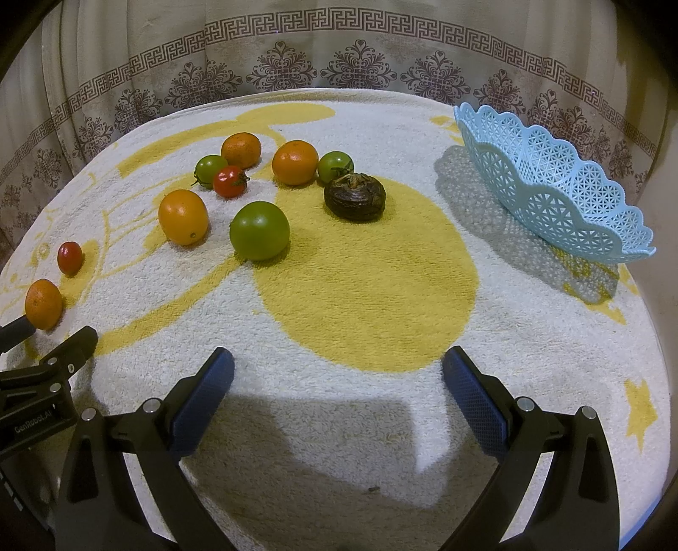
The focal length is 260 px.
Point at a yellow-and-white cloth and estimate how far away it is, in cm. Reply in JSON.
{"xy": [337, 441], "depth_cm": 9.0}
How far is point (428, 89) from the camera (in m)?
0.405
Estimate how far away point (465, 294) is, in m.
0.127
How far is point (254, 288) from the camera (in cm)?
13.5
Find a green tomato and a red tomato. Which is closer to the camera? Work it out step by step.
Green tomato: at (259, 228), depth ~ 13.1 cm
Red tomato: at (229, 182), depth ~ 17.7 cm
Compare the depths: 13.1 < 17.7
Closer: green tomato
